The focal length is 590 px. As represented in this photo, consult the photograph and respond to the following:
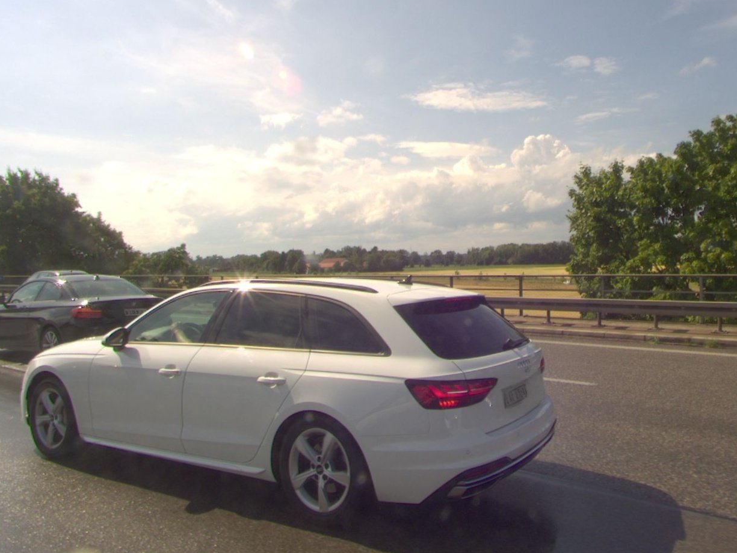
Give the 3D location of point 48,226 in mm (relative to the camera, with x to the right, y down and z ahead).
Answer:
(-24367, -3752, 49411)

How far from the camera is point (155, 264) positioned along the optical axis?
48.0 m

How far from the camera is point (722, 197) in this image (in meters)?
16.6

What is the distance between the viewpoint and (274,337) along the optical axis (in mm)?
4464

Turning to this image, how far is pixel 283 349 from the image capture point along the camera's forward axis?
3865 mm

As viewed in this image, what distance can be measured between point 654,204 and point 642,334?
24.3 feet

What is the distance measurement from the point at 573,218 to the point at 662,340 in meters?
10.3

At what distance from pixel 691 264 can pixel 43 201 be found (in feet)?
149

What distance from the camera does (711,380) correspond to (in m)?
7.32

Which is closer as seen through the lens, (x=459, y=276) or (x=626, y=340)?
(x=626, y=340)

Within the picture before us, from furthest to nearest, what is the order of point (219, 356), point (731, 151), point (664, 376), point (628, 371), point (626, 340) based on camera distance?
1. point (731, 151)
2. point (626, 340)
3. point (628, 371)
4. point (664, 376)
5. point (219, 356)

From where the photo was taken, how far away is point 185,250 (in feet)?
160

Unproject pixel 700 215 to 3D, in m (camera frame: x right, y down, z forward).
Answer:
(10.56, -1.87, 17.54)

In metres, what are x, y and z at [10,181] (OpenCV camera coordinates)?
(-27.37, -7.13, 49.94)

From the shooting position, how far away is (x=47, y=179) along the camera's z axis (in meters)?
49.5

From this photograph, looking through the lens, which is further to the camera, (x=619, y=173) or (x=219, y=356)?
(x=619, y=173)

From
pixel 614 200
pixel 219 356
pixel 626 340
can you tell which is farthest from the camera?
pixel 614 200

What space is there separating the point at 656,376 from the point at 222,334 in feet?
20.2

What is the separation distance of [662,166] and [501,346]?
57.3 feet

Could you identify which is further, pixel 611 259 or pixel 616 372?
pixel 611 259

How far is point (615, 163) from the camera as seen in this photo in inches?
808

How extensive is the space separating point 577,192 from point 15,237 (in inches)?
1729

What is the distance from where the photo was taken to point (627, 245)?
63.3ft
